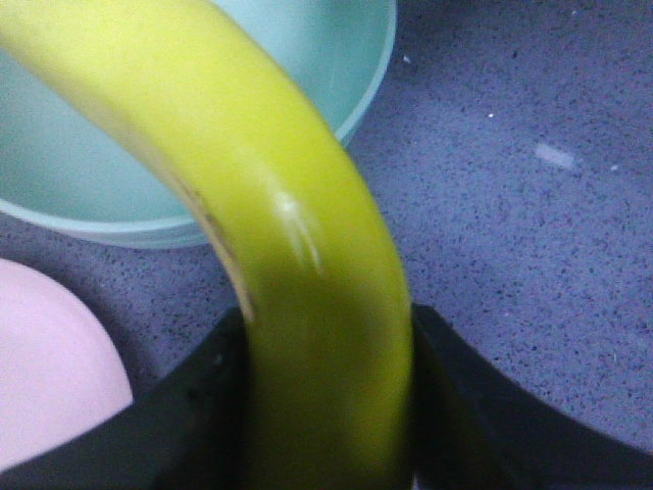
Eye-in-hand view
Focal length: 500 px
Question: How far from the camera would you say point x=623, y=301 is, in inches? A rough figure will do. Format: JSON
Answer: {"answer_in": 10}

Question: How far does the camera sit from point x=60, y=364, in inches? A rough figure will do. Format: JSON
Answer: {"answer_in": 9}

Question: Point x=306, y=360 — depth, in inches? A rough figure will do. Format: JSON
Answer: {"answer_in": 4}

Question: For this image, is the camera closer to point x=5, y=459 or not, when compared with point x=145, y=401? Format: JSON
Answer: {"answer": false}

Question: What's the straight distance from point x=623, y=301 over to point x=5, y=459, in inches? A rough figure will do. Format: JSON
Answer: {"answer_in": 12}

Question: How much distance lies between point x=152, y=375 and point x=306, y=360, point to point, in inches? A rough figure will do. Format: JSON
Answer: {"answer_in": 7}

